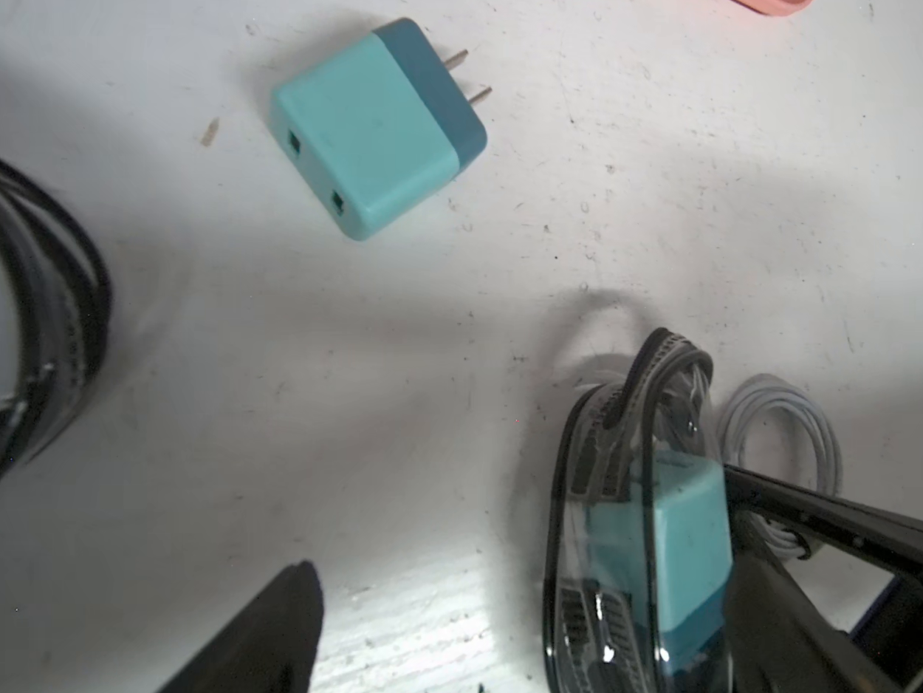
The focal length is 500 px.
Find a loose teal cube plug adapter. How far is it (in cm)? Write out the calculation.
Pixel: (376, 128)
Opposite edges: (302, 176), (451, 76)
Apparent size = √((451 − 302)² + (176 − 76)²) = 179 px
Actual size ≈ 4.9 cm
Distance = focal length × actual size ÷ apparent size = 500 × 4.9 ÷ 179 = 13.7 cm
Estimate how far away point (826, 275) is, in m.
0.262
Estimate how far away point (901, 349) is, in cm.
28.8
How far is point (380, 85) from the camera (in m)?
0.132
